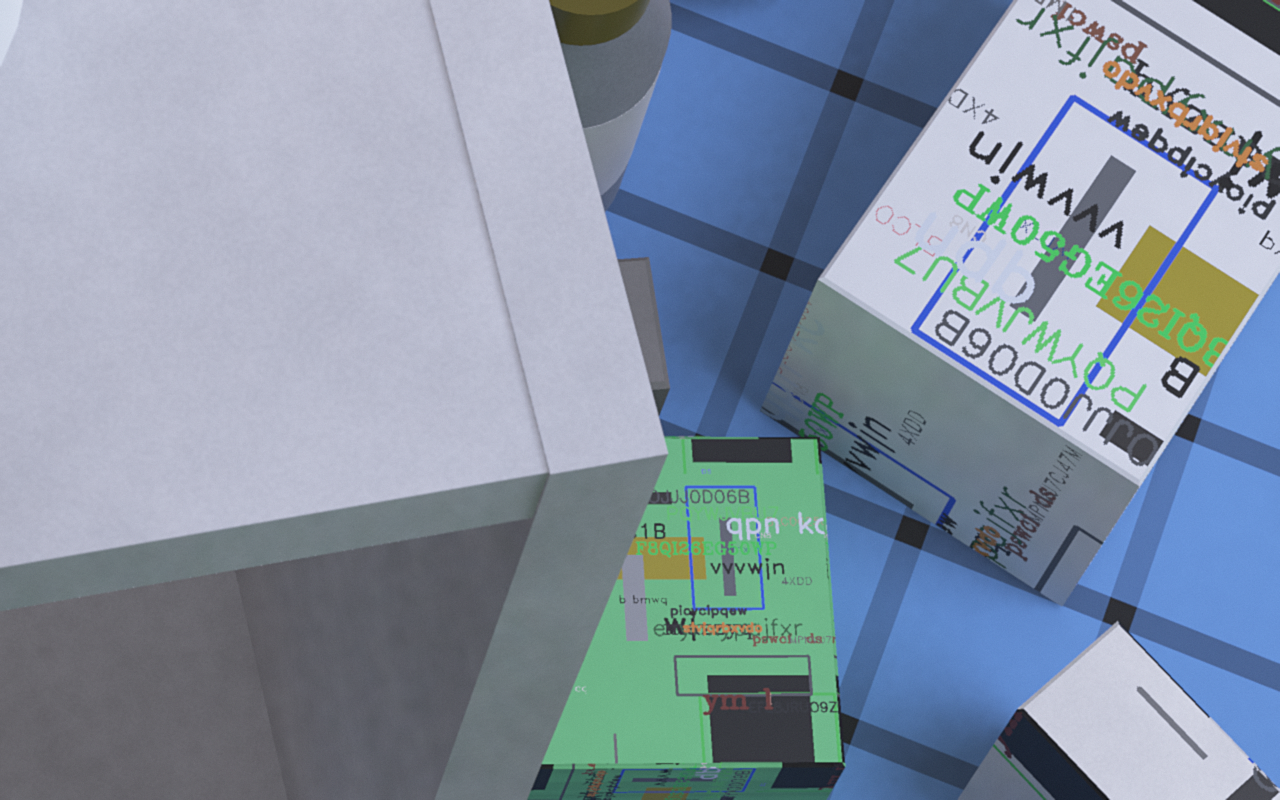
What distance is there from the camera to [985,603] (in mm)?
1020

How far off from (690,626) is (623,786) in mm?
34

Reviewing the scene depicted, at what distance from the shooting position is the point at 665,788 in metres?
0.98

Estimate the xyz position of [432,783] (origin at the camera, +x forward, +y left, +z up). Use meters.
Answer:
(0.808, 0.034, -0.062)

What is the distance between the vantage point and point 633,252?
40.91 inches

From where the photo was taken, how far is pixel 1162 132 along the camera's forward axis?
0.99 metres

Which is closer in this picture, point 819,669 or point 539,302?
point 539,302

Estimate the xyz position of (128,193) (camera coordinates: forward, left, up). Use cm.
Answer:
(68.9, 7.1, 2.8)

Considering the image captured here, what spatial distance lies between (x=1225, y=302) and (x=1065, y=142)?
4.5 centimetres

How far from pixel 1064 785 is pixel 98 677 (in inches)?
7.38

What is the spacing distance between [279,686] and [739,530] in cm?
10.0

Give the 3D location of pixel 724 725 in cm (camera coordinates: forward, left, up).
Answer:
(97.0, -1.6, -6.3)

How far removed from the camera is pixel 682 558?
38.68 inches

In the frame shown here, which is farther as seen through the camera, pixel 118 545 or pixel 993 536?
pixel 993 536

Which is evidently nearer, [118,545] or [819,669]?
[118,545]

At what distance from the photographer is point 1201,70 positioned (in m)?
1.00

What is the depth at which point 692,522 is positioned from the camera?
3.235 ft

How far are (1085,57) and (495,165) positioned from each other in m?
0.32

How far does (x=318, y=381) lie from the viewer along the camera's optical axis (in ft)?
2.24

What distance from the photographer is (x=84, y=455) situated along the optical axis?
67.3cm

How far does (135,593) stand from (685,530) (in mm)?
109
